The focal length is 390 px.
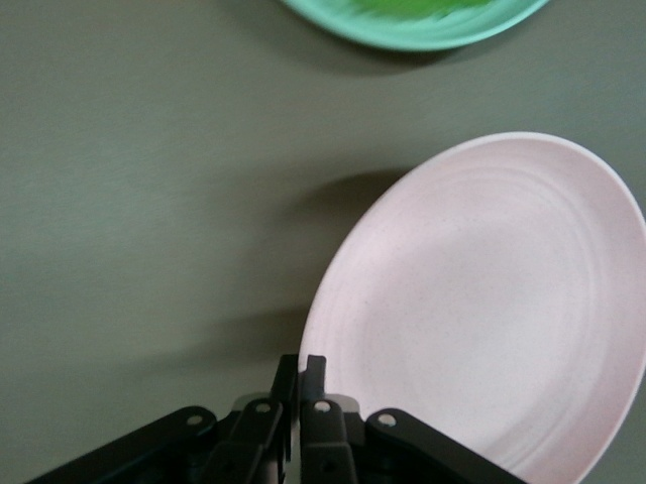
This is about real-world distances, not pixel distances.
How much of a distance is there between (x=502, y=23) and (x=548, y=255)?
0.120m

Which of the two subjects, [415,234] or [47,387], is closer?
[415,234]

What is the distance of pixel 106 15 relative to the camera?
7.10 inches

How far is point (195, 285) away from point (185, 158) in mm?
65

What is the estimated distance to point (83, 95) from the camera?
7.22 inches

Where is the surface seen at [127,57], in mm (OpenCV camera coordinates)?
(-94, -90, 184)

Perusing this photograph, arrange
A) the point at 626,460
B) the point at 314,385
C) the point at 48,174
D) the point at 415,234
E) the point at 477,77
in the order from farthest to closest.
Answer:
the point at 626,460, the point at 477,77, the point at 48,174, the point at 415,234, the point at 314,385

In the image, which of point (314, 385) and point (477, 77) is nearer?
point (314, 385)

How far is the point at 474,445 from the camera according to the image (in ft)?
0.641

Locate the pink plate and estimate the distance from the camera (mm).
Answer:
(485, 314), 183 mm

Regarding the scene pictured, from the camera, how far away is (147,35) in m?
0.184

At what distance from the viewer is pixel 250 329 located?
21.1 centimetres

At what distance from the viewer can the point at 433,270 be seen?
0.566 feet

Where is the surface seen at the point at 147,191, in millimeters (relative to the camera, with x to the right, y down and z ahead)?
(-89, -28, 194)

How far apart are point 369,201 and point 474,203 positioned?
6.3 cm

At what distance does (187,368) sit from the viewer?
20.8 cm

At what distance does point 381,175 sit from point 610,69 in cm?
15.0

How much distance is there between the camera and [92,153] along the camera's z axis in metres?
0.187
